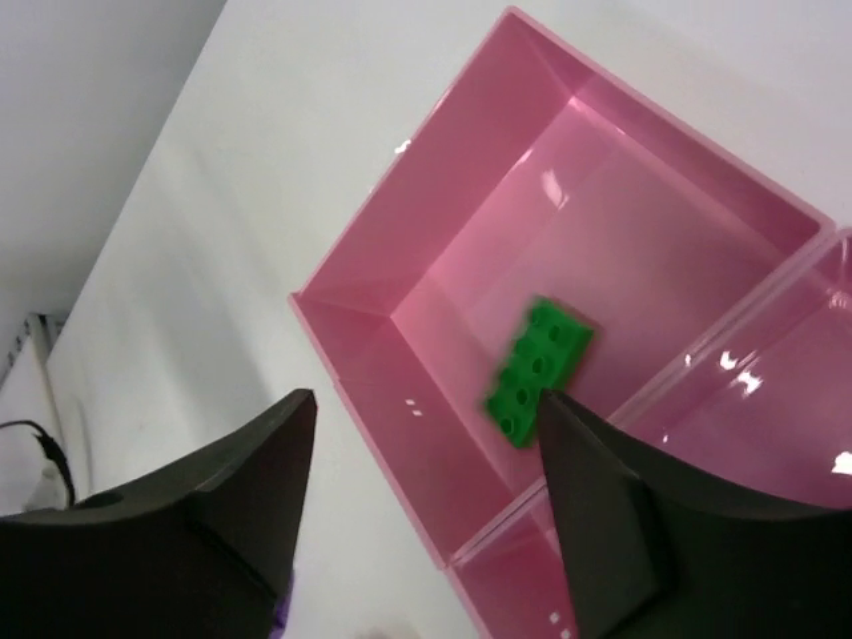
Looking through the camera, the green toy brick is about 23.9 cm away.
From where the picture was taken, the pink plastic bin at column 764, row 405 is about 19.7 cm away.
